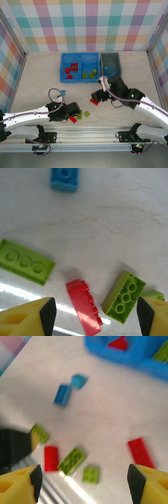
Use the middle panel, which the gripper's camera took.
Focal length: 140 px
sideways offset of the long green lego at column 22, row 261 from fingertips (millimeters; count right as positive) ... -84
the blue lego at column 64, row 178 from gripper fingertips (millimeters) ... 139
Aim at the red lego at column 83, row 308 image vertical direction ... down
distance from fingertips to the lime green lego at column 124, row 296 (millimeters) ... 105
